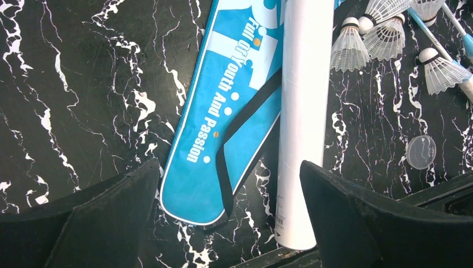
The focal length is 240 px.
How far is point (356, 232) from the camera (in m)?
0.082
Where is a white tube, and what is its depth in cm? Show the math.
Location: (308, 25)
Endpoints: (281, 123), (325, 125)
Size in pixels = sqrt((325 - 281)**2 + (125 - 123)**2) = 44 px
Real size ~ 6.2 cm
Distance from the camera = focal length * real size / size in pixels = 240 * 6.2 / 44 = 33.8 cm
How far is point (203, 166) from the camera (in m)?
0.352
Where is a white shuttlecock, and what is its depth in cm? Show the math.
Location: (348, 56)
Endpoints: (349, 17), (349, 70)
Size in pixels = 70 - 17 = 53 px
Real size ~ 8.1 cm
Distance from the camera = focal length * real size / size in pixels = 240 * 8.1 / 53 = 36.7 cm
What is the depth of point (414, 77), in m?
0.445
